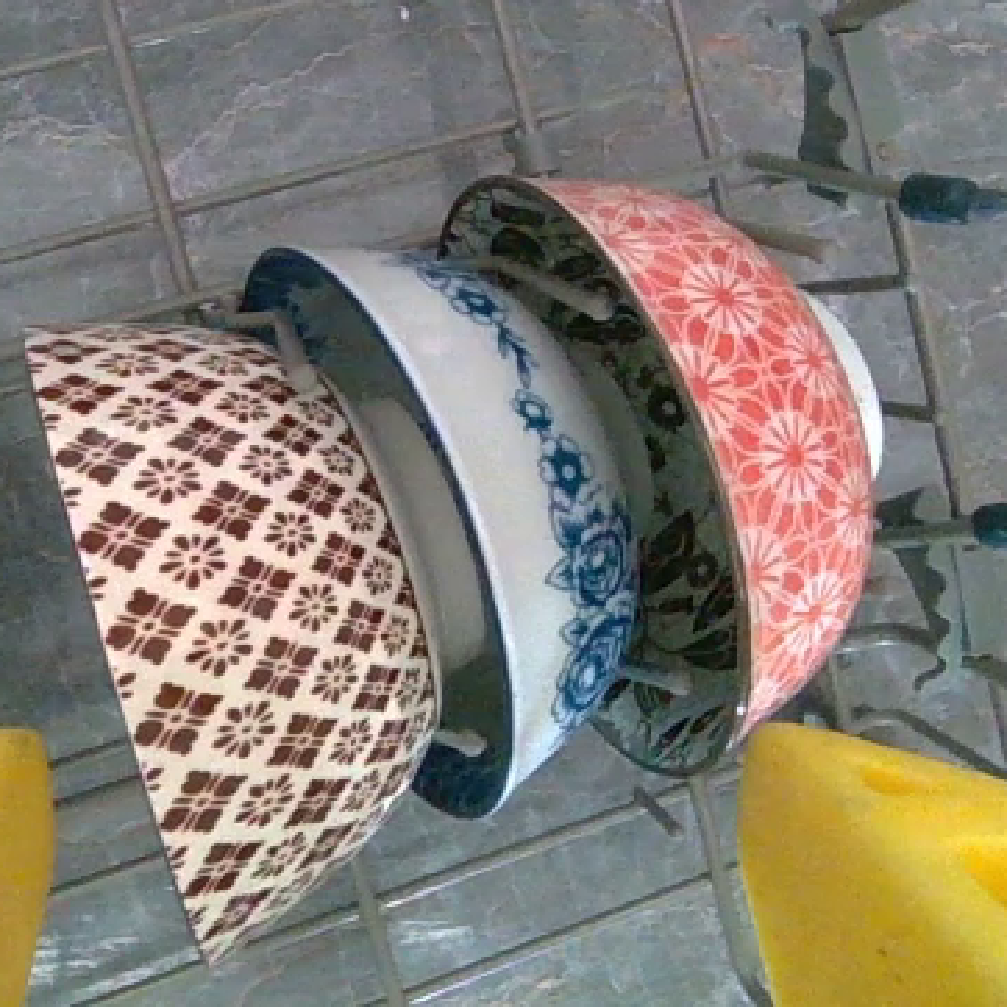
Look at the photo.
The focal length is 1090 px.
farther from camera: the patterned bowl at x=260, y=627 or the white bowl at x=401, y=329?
The white bowl

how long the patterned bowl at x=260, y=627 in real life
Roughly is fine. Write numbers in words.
Nine centimetres

